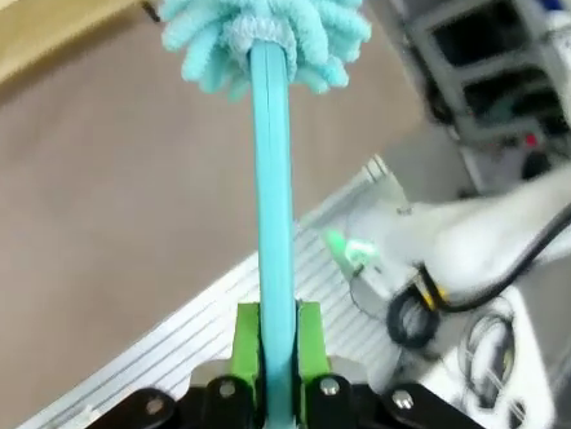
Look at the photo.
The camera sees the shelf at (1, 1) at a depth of 0.30 m.
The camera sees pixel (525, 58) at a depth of 1.59 m.
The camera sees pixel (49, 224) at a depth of 0.63 m.
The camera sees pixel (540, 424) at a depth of 1.21 m.
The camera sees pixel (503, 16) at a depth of 2.18 m.
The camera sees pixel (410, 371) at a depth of 1.07 m.
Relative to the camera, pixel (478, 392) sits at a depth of 1.07 m.
